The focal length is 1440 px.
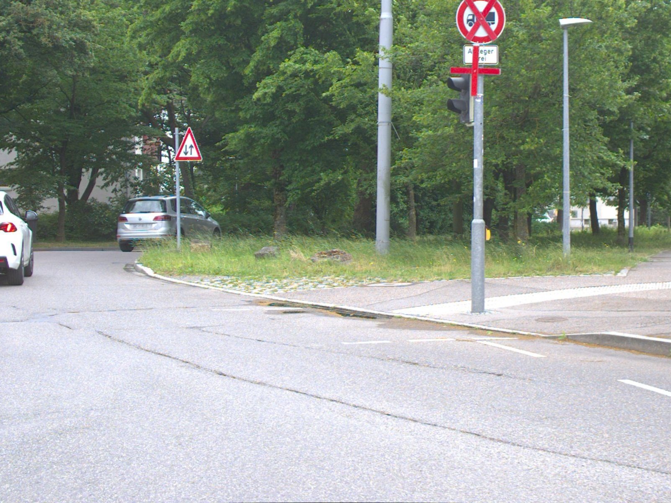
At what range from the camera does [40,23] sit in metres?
41.3

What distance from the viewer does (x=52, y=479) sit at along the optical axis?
7474 millimetres

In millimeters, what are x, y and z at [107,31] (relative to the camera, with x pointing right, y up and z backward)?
(-6947, 6671, -43761)

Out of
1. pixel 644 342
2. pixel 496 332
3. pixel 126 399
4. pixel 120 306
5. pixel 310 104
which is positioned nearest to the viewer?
pixel 126 399

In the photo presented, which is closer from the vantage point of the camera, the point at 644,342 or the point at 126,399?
the point at 126,399

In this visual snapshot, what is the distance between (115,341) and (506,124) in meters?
12.1

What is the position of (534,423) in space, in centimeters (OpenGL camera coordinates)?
(131, -112, -947)

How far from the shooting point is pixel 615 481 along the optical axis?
24.5ft

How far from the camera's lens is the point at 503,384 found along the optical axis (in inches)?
447

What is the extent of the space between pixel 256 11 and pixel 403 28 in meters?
6.64

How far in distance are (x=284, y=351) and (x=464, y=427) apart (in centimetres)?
440

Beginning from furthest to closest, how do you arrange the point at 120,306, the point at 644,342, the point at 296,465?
the point at 120,306 > the point at 644,342 > the point at 296,465

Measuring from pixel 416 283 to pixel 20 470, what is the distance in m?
13.9

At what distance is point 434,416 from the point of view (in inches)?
383

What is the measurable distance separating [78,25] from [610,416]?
35053 millimetres

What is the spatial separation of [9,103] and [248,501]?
40.4 meters

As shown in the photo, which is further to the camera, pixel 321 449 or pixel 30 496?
pixel 321 449

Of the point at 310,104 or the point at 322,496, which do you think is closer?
the point at 322,496

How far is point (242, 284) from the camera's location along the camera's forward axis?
2249cm

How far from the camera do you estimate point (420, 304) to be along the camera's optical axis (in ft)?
60.0

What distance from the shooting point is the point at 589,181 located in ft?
84.6

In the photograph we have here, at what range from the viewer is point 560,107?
26373 millimetres

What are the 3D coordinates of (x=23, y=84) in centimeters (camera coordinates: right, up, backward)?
(-956, 510, -4395)
